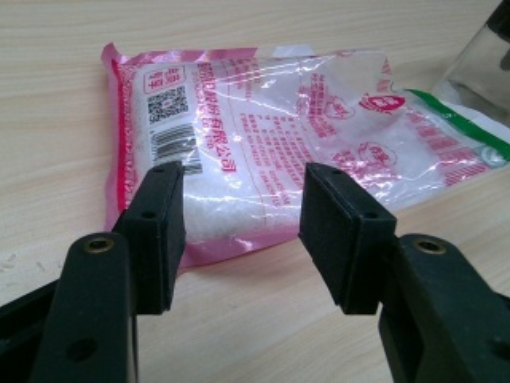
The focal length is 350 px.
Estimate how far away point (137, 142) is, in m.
0.175
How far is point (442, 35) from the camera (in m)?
0.389
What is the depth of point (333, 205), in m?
0.088
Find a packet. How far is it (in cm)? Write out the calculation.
Pixel: (236, 114)
Edges: (118, 155), (504, 162)
Size in pixels = √((504 - 118)² + (162 - 155)²) = 386 px
True size ≈ 19.4 cm
Depth = focal length × true size / size in pixels = 350 × 19.4 / 386 = 17.6 cm
